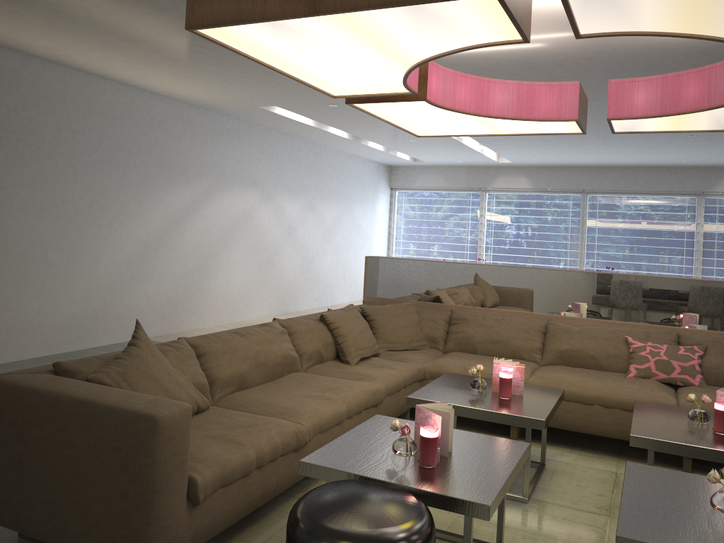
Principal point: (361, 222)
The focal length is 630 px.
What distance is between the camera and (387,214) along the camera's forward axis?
12.0m

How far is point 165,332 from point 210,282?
0.86 metres

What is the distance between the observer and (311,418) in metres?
2.74

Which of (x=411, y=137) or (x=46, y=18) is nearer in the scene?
(x=46, y=18)

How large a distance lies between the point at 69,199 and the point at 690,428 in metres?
5.00

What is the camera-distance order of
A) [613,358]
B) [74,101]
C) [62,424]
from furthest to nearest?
[74,101], [613,358], [62,424]

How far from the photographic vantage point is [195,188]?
7000mm

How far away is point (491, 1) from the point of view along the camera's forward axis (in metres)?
1.86

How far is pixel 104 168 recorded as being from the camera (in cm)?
585

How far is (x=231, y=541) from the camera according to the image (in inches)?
93.6

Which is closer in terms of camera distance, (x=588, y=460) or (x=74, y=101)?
(x=588, y=460)

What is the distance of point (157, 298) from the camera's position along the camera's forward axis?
653cm

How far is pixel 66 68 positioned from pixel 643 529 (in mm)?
5438

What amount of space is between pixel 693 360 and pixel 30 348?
4.98 meters

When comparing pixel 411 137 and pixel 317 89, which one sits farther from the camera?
pixel 411 137

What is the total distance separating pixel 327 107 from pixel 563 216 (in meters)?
5.79

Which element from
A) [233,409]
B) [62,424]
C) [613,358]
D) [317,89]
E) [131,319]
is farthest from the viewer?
[131,319]

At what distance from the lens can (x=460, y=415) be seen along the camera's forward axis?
9.62 feet

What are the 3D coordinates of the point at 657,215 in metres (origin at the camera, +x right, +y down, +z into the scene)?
(4.81, -0.11, 10.19)

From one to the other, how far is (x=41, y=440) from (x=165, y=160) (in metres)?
4.82

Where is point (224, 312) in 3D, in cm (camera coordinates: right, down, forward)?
(-166, 110, 756)

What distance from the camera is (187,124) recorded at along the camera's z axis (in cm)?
684

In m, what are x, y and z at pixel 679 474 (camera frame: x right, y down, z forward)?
(1.11, 0.88, 2.19)
